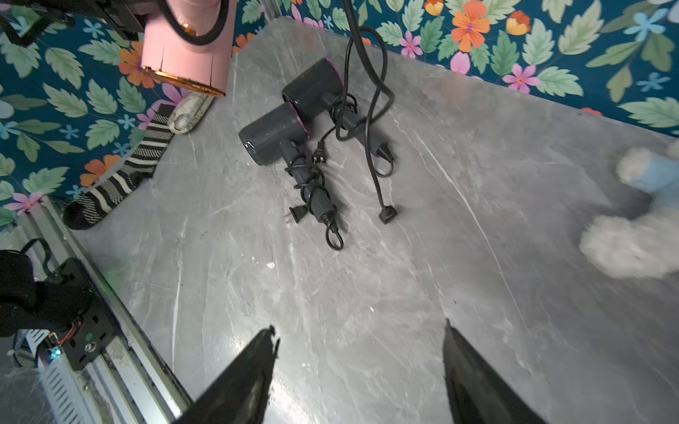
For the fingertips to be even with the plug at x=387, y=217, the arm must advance 27.8cm.
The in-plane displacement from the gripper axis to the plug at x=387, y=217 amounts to 5.8cm right and 10.0cm down.
